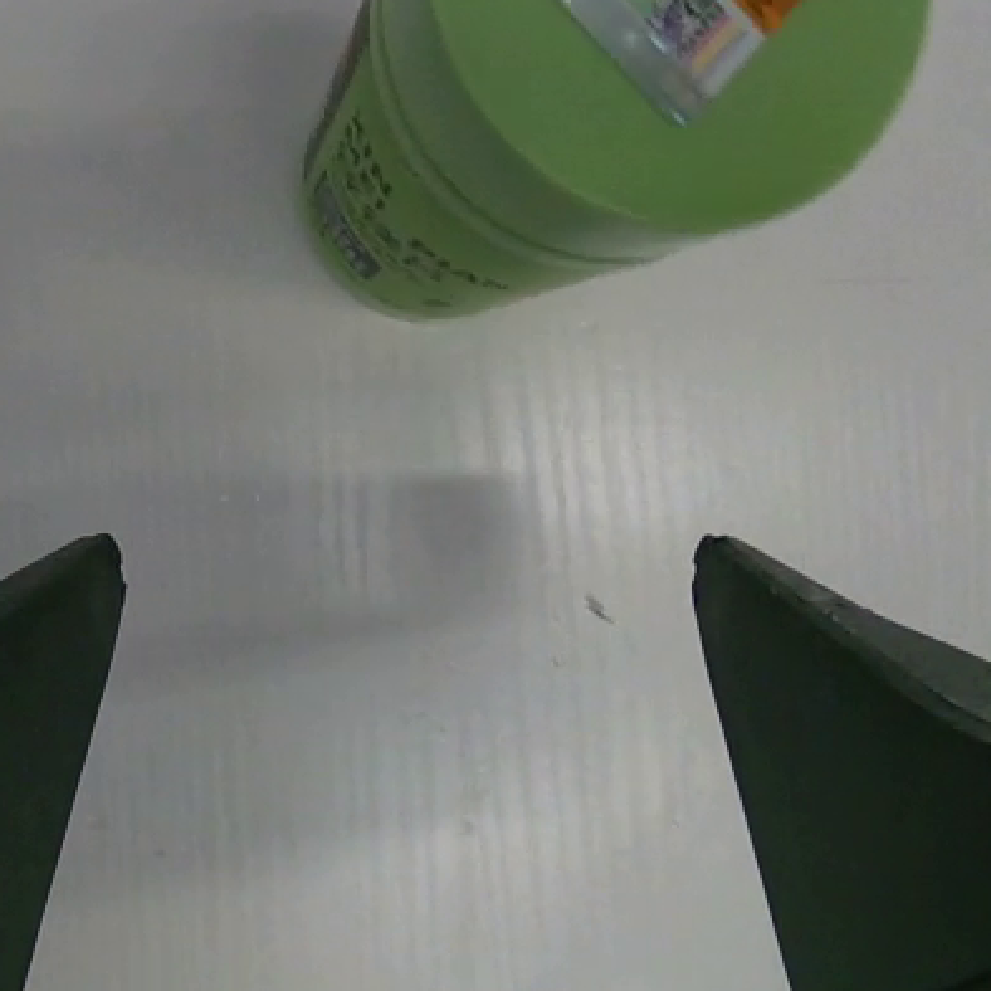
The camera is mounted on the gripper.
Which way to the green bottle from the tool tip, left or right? I'd say right.
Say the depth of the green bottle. 8.9 cm.
